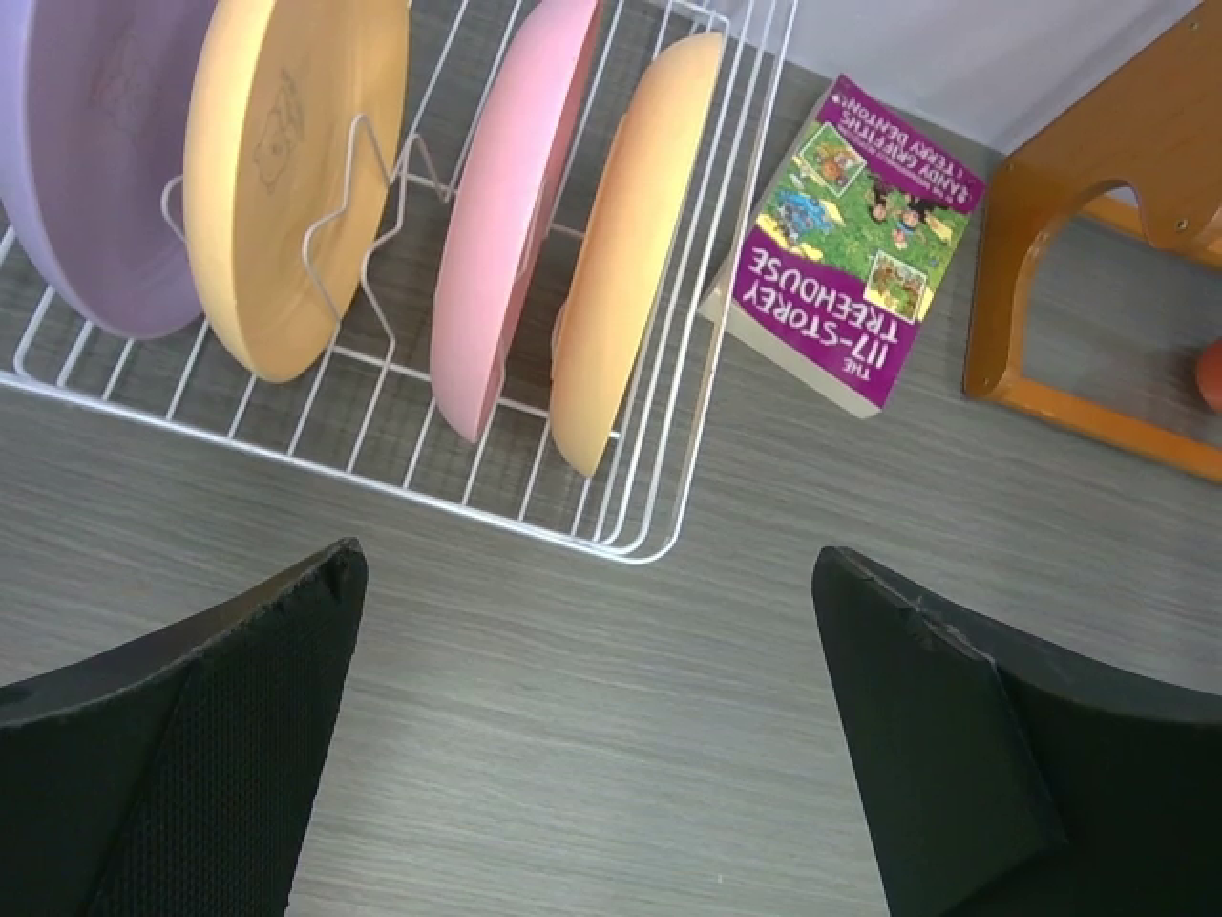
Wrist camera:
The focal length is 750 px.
**Question:** Suppose a robot must pull the lavender plate at x=96, y=71, not push it, so it lines up with the image centre. Which side of the lavender plate at x=96, y=71 should the gripper hold, right or left?
**Answer:** right

**Question:** Moving sideways at a steady speed, the rack at x=358, y=421 would exit the picture slowest by heading which way, right or left?
**Answer:** right

